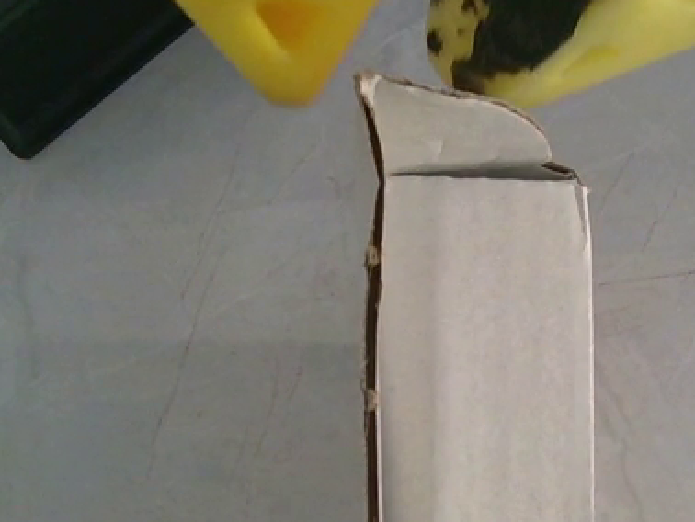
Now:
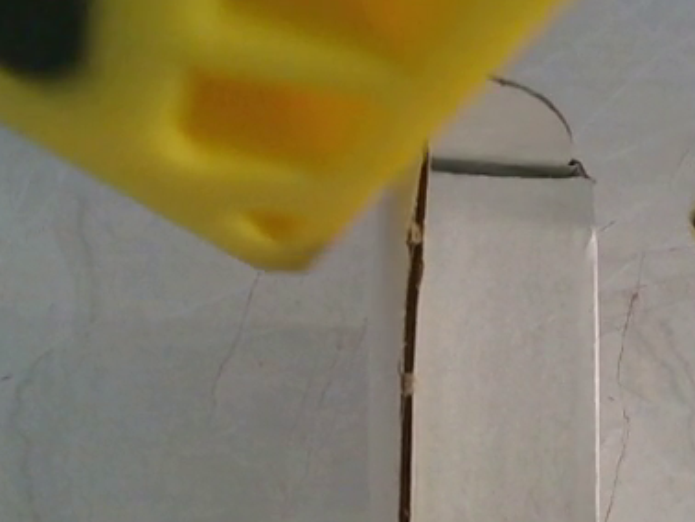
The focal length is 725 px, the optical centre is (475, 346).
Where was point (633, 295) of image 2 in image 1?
hidden
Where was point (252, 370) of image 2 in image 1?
[190, 422]
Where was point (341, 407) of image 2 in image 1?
[277, 455]
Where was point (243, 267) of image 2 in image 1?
[179, 320]
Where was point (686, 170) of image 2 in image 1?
[613, 204]
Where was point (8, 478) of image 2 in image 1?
out of view
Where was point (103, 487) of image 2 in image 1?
out of view
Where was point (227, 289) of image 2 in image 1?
[163, 342]
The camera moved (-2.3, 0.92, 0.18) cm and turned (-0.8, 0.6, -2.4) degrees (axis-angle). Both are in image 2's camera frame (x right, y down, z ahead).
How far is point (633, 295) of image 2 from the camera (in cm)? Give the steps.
In image 1: hidden, so can't triangulate
Depth by eye ≈ 21.5 cm
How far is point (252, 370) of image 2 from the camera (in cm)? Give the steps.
In image 1: (190, 422)
Lens distortion: small
Without the rotation = (190, 422) rotated by (0.8, -0.6, 2.4) degrees = (179, 400)
Parallax in x = 179 - 252 = -73 px
Pixels from centre = 179 - 475 = -296 px
Depth = (focal length * move right - pixels from centre * move ahead) / parallax = (725 * (-2.3) - (-296) * 0.18) / (-73) = (-1667.5 - (-53.28)) / (-73) = -1614.22 / (-73) = 22.1 cm
